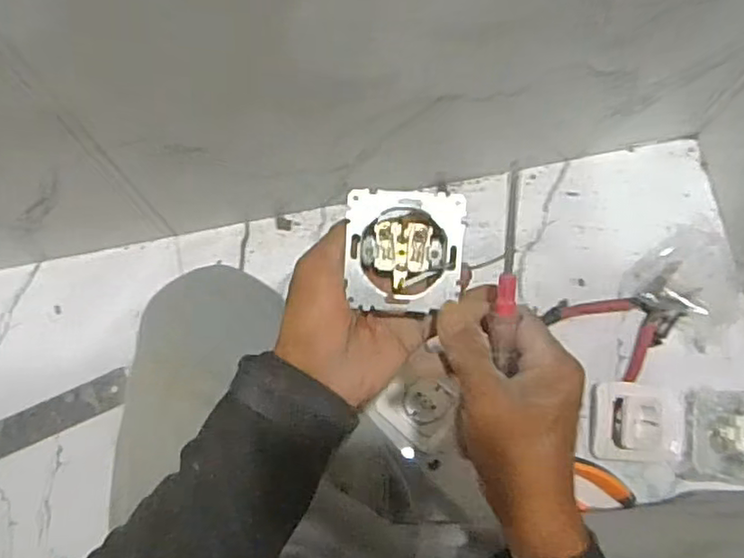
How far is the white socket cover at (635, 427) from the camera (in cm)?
62.1
